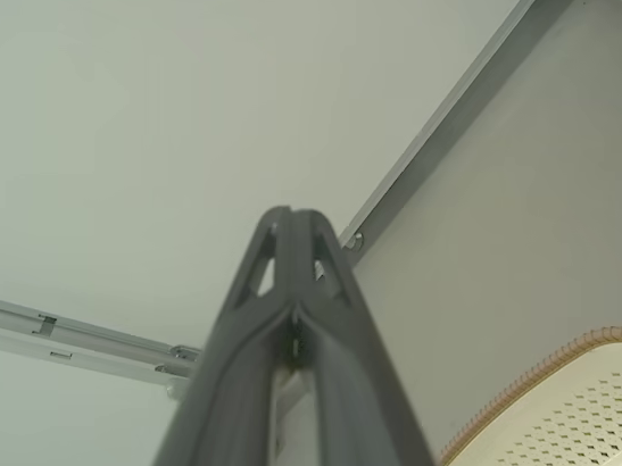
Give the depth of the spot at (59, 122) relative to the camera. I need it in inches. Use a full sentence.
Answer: The camera is separated from the spot at (59, 122) by 31.3 inches.
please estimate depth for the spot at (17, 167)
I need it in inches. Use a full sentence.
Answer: The spot at (17, 167) sits 33.0 inches from the camera.
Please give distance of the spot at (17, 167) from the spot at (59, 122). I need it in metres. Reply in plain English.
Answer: Straight-line distance, the spot at (17, 167) to the spot at (59, 122): 0.113 metres.
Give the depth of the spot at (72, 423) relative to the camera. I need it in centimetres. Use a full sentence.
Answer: Relative to the camera, the spot at (72, 423) sits at a depth of 92.0 centimetres.
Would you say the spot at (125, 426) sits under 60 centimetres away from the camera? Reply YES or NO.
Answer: NO.
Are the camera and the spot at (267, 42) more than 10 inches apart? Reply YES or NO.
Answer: YES.
